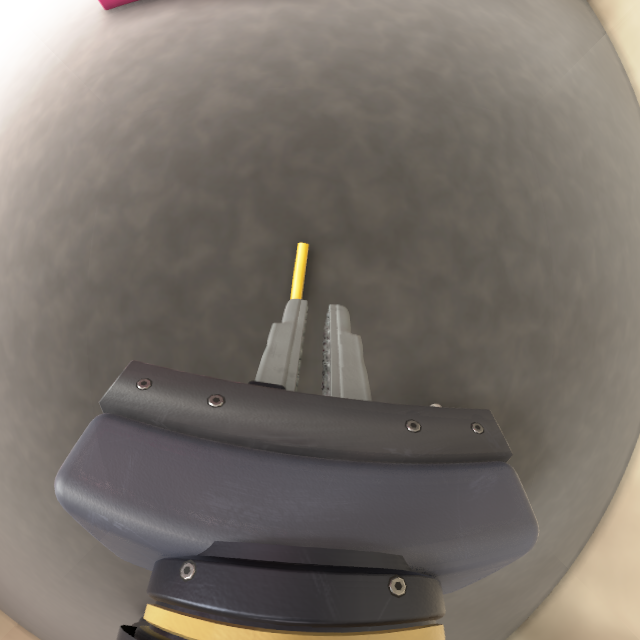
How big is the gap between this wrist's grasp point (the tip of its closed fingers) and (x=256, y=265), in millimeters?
186

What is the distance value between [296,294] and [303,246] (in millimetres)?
53

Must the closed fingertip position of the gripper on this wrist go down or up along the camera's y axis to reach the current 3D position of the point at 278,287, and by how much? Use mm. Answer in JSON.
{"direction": "up", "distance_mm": 35}

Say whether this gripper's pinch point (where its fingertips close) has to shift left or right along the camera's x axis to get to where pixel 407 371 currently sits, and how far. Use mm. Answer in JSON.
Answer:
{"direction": "right", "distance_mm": 110}

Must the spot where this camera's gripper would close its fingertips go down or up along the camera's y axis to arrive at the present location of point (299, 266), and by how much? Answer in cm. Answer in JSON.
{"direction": "up", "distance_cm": 5.7}

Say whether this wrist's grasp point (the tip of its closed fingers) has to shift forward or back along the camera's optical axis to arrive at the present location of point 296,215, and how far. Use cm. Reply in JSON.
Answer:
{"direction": "forward", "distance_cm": 16.0}

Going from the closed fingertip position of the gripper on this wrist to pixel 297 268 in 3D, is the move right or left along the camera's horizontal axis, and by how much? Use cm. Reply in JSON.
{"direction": "left", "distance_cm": 2.2}

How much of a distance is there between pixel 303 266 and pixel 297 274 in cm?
1.1

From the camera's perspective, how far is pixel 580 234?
0.354 metres

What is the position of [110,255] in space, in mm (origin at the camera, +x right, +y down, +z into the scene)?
(-269, -83, 310)

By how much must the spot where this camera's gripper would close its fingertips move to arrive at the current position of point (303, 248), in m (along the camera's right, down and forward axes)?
(-0.016, -0.077, 0.153)

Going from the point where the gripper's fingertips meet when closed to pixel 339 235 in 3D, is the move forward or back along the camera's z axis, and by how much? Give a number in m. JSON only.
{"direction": "forward", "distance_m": 0.165}

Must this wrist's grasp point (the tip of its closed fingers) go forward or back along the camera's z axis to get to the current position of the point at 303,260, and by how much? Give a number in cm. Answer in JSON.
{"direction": "forward", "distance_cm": 15.4}

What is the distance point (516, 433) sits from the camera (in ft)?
1.236

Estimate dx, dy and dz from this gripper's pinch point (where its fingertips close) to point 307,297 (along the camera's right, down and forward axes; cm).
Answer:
(-1.2, -2.4, 17.0)

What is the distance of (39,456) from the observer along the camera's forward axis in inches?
12.83

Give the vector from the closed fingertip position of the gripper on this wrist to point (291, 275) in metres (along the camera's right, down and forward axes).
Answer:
(-0.030, -0.049, 0.166)

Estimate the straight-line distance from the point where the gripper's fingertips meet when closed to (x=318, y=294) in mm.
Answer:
173

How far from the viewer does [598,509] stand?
0.445 m
